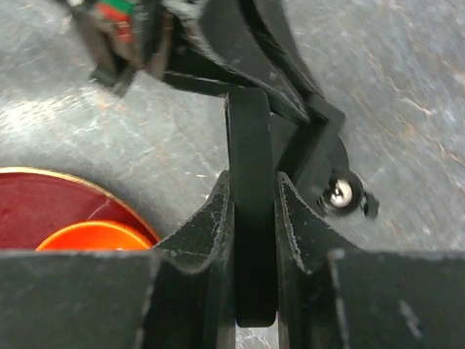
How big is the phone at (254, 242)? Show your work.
Real size ~ 6.9 cm
Edges: (247, 89), (259, 326)
Size in pixels = sqrt((259 - 247)**2 + (326 - 89)**2) = 237 px
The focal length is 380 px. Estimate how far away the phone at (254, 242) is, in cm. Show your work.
Distance = focal length * real size / size in pixels = 380 * 6.9 / 237 = 11.1 cm
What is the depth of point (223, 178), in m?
0.135
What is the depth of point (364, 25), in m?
0.387
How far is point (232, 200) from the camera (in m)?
0.111
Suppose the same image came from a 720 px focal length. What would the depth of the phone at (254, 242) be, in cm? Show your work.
Distance = focal length * real size / size in pixels = 720 * 6.9 / 237 = 21.0 cm
